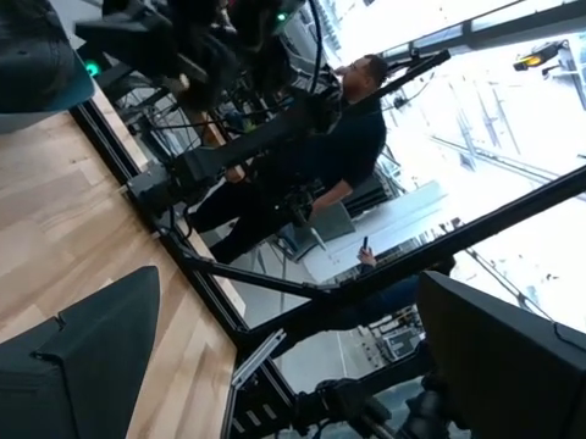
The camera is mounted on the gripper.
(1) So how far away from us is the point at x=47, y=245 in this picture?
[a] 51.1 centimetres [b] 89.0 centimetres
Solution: a
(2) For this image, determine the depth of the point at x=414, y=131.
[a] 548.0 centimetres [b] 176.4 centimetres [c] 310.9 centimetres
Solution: a
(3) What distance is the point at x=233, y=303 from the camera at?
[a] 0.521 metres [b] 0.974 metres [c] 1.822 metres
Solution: b
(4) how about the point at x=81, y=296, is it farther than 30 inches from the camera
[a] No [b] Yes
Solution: a
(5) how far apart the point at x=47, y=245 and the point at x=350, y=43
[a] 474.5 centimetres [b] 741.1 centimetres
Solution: a
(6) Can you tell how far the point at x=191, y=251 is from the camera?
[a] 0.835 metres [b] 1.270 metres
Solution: a
